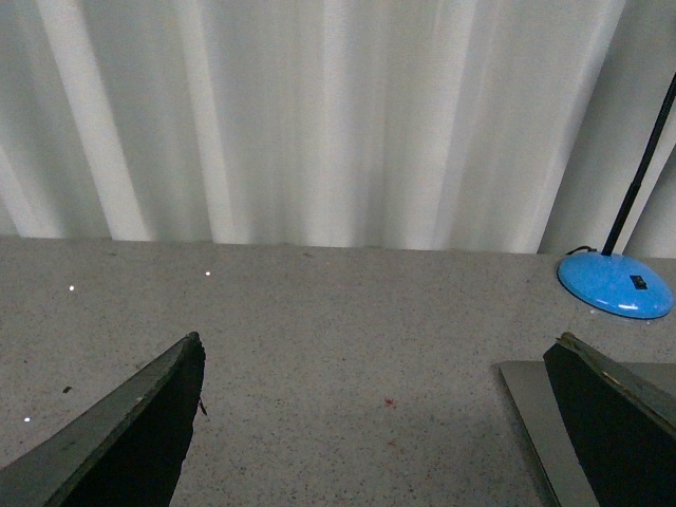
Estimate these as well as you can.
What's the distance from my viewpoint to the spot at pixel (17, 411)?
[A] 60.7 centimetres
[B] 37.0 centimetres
[B]
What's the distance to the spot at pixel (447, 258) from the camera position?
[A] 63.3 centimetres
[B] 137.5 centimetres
[A]
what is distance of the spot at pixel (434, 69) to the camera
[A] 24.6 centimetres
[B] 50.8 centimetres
[B]
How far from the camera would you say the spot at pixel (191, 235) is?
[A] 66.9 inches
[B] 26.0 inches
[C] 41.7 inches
[B]
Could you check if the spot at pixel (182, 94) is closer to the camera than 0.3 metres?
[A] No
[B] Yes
[A]
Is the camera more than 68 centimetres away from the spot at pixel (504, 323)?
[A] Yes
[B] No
[B]
